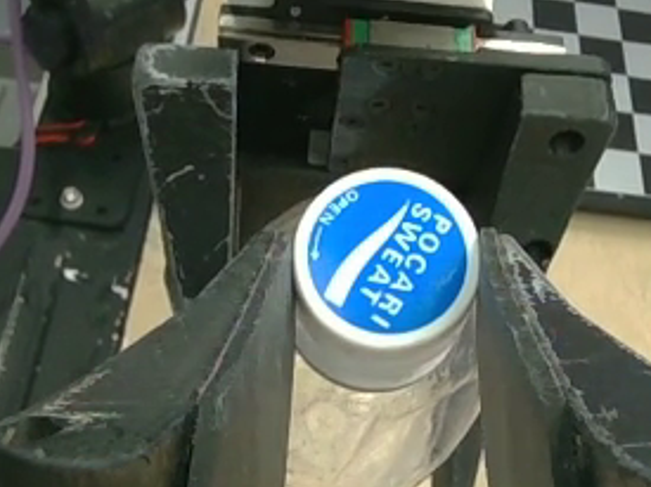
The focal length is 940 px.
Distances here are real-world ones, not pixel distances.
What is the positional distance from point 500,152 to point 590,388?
129mm

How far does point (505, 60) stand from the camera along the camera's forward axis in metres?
0.198

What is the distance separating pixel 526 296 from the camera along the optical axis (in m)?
0.109

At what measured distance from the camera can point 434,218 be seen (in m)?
0.138

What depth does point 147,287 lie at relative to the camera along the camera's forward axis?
57.4 centimetres

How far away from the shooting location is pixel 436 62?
0.649 ft

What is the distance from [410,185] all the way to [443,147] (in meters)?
0.086

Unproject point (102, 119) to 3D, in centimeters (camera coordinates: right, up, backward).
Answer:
(-14.2, 8.1, -60.6)

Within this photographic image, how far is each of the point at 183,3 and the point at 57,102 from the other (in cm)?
12.1

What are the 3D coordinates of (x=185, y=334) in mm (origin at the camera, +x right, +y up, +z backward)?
(-15, -9, -101)

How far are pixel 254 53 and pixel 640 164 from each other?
487mm

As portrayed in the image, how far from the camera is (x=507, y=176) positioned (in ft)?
0.673

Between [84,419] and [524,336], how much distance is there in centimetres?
4.4

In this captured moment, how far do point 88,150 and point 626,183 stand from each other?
14.10 inches

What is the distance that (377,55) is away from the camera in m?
0.197

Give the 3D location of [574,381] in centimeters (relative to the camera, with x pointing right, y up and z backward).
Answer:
(2.3, -1.2, -8.5)

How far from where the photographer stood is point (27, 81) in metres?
0.559

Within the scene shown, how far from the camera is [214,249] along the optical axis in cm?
21.8
